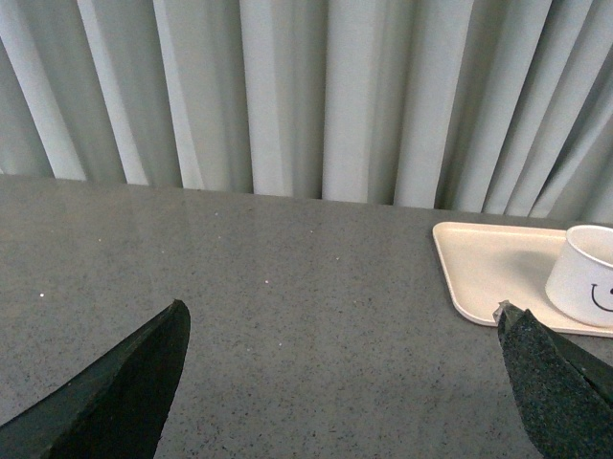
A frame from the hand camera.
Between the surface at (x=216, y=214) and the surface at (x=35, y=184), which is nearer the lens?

The surface at (x=216, y=214)

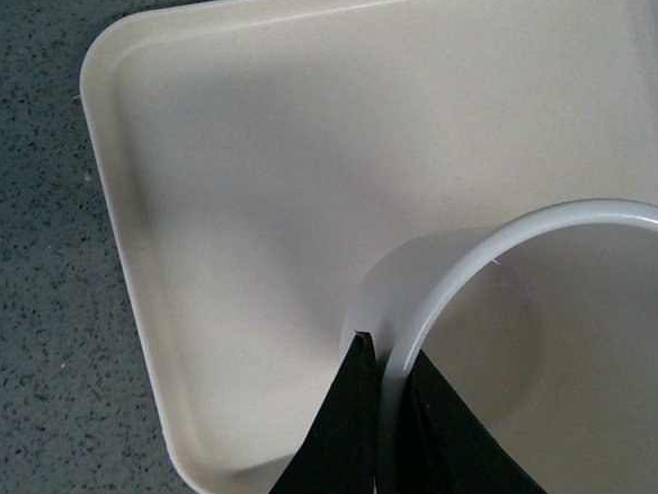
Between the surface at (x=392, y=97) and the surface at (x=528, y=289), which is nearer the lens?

The surface at (x=528, y=289)

